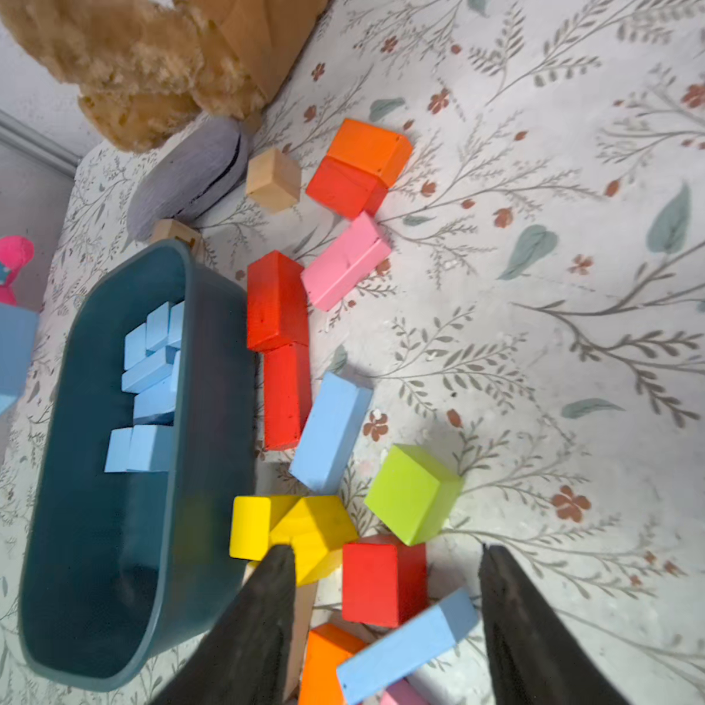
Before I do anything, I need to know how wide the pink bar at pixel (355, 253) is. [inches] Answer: Around 1.2 in, I'd say.
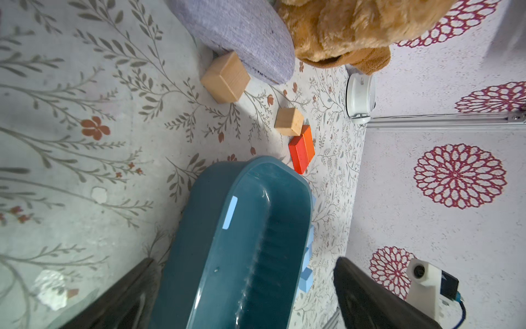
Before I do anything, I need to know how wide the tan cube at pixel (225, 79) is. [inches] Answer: Around 1.5 in, I'd say.
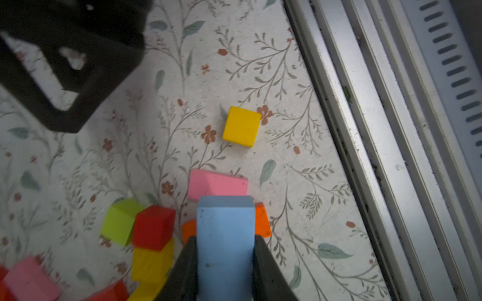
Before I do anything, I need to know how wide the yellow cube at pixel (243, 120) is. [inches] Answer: Around 1.2 in, I'd say.
